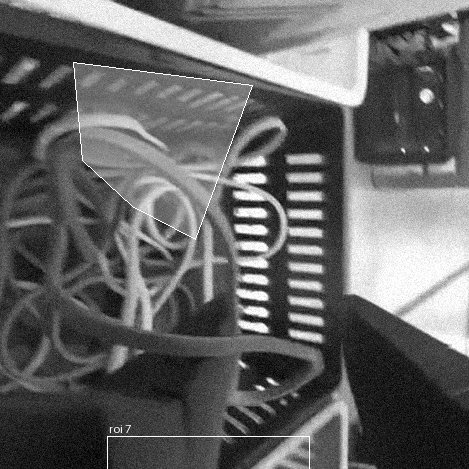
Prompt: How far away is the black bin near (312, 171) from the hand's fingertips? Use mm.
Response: 65 millimetres

